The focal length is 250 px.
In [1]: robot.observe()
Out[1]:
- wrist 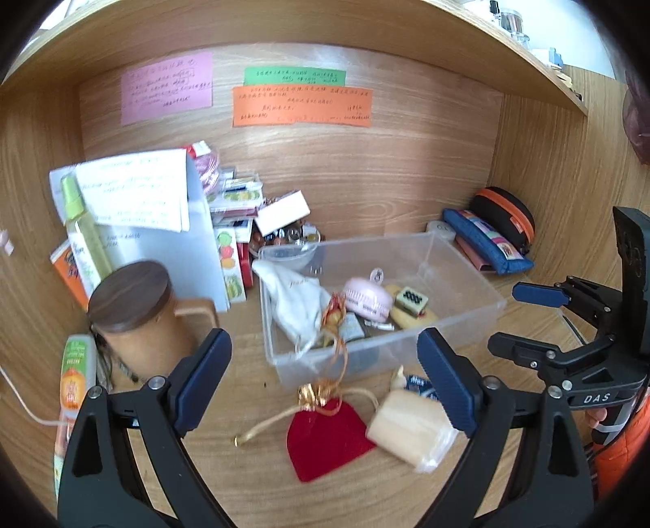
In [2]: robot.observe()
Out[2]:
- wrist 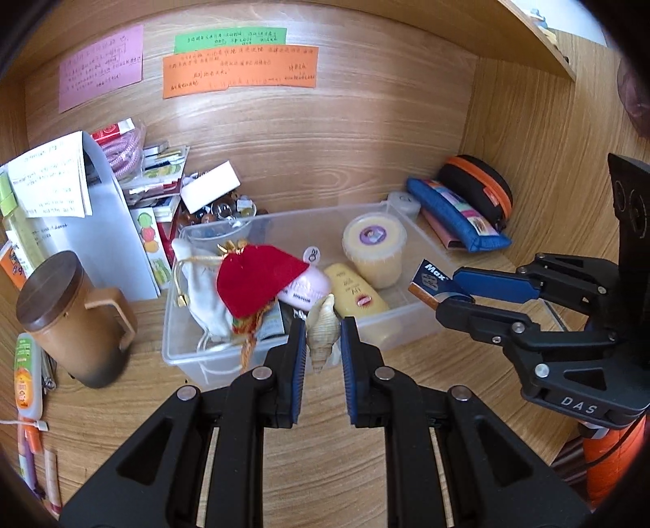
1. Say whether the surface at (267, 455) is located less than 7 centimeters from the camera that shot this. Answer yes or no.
No
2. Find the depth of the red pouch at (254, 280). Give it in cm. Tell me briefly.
Roughly 20.6 centimeters.
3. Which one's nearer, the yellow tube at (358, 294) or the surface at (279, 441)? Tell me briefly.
The surface at (279, 441).
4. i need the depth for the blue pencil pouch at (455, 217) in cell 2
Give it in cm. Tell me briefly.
Estimated at 34.8 centimeters.
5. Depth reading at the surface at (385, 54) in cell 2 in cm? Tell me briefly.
Its depth is about 27.2 centimeters.
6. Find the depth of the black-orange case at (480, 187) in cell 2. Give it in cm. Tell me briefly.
Maybe 34.0 centimeters.
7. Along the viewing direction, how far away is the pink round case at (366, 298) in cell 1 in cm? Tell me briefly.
About 25.8 centimeters from the camera.
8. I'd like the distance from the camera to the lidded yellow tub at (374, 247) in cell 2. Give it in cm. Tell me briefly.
Roughly 24.7 centimeters from the viewpoint.
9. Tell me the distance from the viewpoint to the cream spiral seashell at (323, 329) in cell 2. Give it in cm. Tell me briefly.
I'd say 11.8 centimeters.
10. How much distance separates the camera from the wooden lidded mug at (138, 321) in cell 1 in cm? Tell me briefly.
It's 14.6 centimeters away.
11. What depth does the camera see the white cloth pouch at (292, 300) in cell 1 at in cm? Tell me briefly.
Somewhere near 23.7 centimeters.
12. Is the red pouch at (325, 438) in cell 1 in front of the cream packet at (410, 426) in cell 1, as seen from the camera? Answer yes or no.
No
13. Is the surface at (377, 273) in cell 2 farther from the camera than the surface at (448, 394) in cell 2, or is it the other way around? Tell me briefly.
I'd go with the surface at (377, 273) in cell 2.
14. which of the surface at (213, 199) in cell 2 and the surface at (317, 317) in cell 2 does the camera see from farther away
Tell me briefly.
The surface at (213, 199) in cell 2 is the more distant one.
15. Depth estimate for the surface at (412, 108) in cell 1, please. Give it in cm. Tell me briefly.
Approximately 34.6 centimeters.
